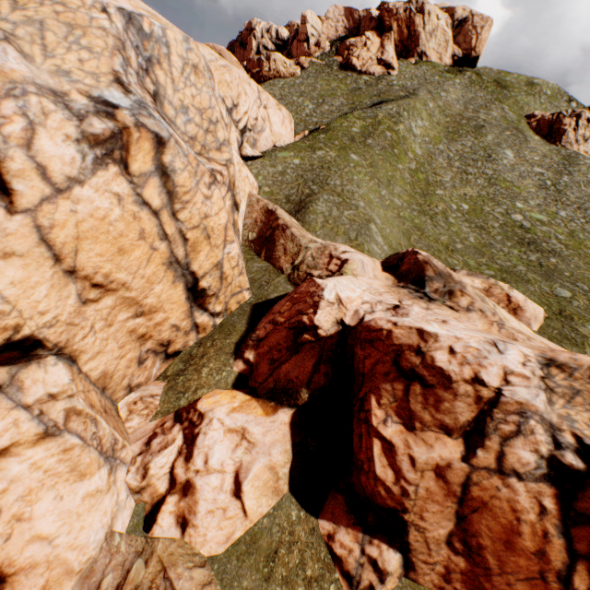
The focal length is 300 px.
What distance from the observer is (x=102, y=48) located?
9984 mm

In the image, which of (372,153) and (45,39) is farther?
(372,153)

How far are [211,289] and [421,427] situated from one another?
12.2 metres

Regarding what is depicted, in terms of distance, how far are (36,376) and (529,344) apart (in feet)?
68.1

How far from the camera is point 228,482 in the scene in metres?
11.4

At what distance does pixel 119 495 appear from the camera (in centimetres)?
1074

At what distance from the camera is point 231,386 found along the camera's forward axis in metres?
15.4

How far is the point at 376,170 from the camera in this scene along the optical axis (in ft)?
112

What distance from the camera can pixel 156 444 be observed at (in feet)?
39.5

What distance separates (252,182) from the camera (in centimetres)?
2742

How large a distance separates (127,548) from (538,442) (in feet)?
46.0

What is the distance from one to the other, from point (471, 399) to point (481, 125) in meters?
57.9

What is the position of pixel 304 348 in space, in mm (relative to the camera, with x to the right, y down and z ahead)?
(481, 2679, 14656)

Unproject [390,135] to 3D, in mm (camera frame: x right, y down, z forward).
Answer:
(12897, -21620, 39875)

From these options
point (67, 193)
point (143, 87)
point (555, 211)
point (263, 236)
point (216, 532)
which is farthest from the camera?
point (555, 211)

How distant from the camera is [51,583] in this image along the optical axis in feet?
30.0

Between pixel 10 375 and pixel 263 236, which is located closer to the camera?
pixel 10 375

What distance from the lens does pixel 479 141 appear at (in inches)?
1845

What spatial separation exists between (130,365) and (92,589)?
7.43 metres

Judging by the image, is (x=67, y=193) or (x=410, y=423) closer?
(x=67, y=193)

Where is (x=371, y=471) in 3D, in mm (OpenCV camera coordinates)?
(2825, 6480, 10828)

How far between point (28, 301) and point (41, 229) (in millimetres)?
2154

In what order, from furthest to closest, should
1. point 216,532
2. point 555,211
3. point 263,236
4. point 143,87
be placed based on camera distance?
point 555,211
point 263,236
point 143,87
point 216,532
